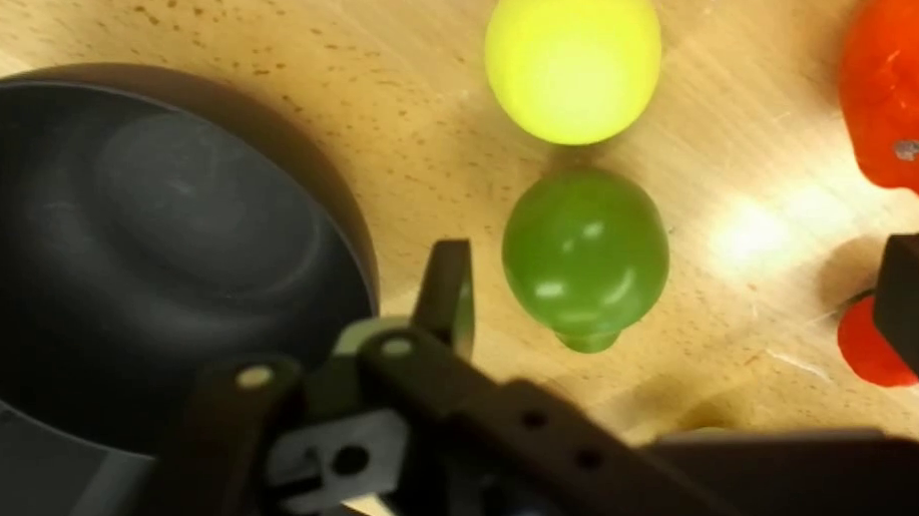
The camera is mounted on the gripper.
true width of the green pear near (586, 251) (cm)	6.2
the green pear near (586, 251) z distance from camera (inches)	9.9
